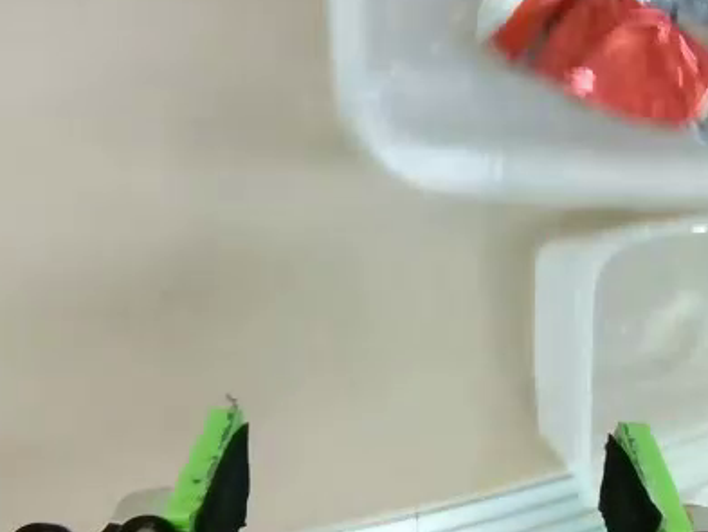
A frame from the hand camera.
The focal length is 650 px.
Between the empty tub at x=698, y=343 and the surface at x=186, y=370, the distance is 45 centimetres.
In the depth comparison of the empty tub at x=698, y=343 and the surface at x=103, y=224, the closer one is the surface at x=103, y=224.
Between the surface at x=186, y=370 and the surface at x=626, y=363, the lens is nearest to the surface at x=186, y=370.
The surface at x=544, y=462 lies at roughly 53 centimetres from the camera.
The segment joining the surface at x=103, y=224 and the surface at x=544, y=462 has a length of 40 centimetres.
